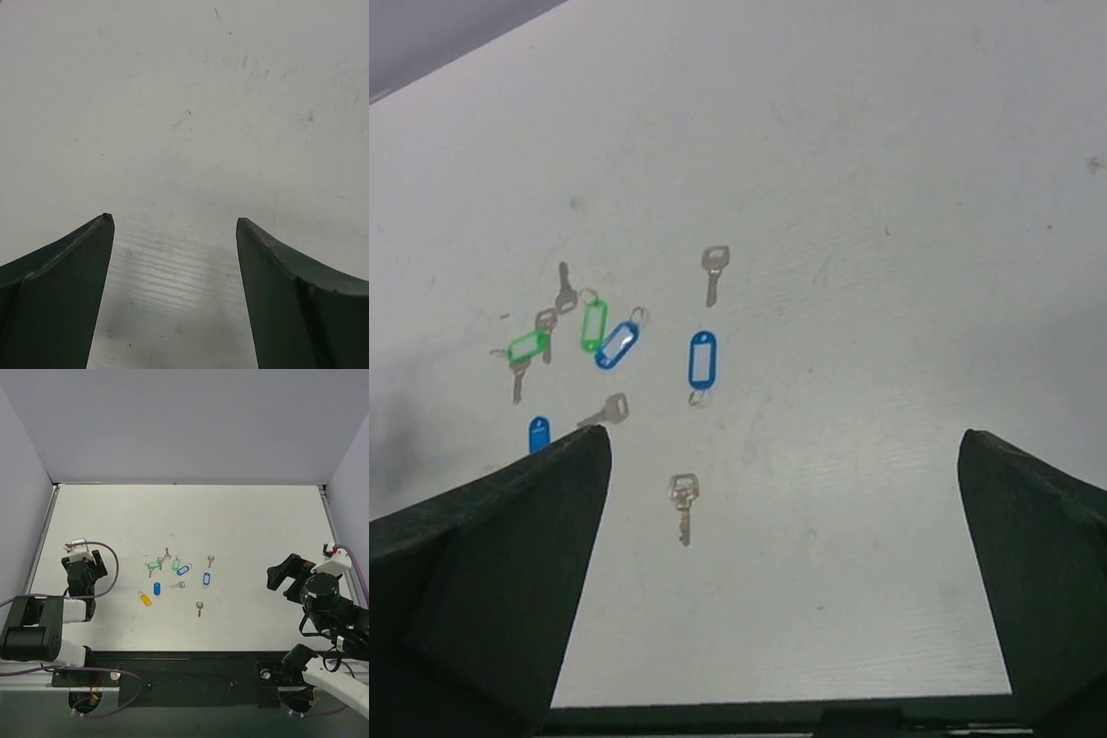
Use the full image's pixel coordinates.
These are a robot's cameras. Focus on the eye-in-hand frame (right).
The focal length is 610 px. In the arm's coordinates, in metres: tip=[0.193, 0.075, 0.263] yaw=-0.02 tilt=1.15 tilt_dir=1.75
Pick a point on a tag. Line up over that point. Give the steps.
Tag: at (618, 343)
Going straight down, the gripper lands at: (954, 488)
Offset right in the picture ≈ -0.276 m
Offset up in the picture ≈ 0.125 m
Picture right, in the arm's axes = (cos(yaw), sin(yaw)) = (cos(-0.02), sin(-0.02)) = (1.000, -0.020)
Picture up, in the arm's axes = (-sin(yaw), cos(yaw)) = (0.020, 1.000)
Move = offset right * picture right + offset up * picture up = -0.276 * (1.000, -0.020) + 0.125 * (0.020, 1.000) = (-0.274, 0.131) m
Target = tip + move = (0.193, 0.075) + (-0.274, 0.131) = (-0.081, 0.206) m
Distance to move = sqrt((-0.274)^2 + 0.131^2) = 0.304 m
Lined up already (within 0.02 m)? 0.304 >= 0.02, so no
